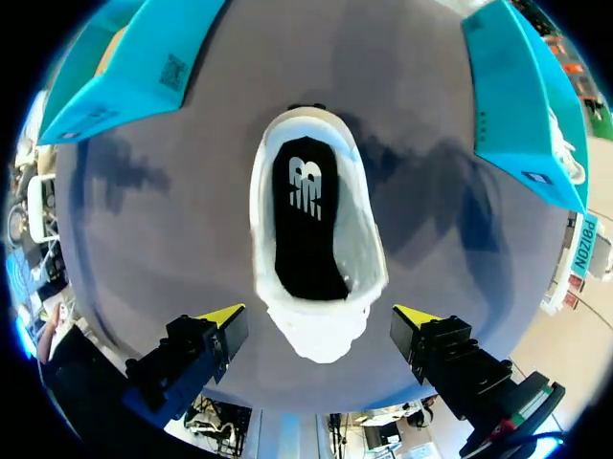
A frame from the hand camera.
What is the depth value of the surface at (168,202)?
A. 0.210 m
B. 0.333 m
A. 0.210 m
Work out which of the surface at (377,114) and the surface at (450,196) is closer to the camera.
A. the surface at (450,196)
B. the surface at (377,114)
B. the surface at (377,114)
Which of these two is further from the camera: the surface at (181,95), the surface at (455,244)?
A. the surface at (181,95)
B. the surface at (455,244)
B. the surface at (455,244)
For the surface at (180,275) and the surface at (224,128), how much farther from the camera is the first?
A. 0.050 m
B. 0.011 m
C. 0.005 m
D. 0.024 m
A. 0.050 m
What's the length of the vector from the surface at (168,202) to the surface at (224,128)?
A. 0.123 m
B. 0.085 m
A. 0.123 m
distance from the surface at (180,275) to the surface at (455,244)?
A. 0.692 m
B. 0.411 m
B. 0.411 m
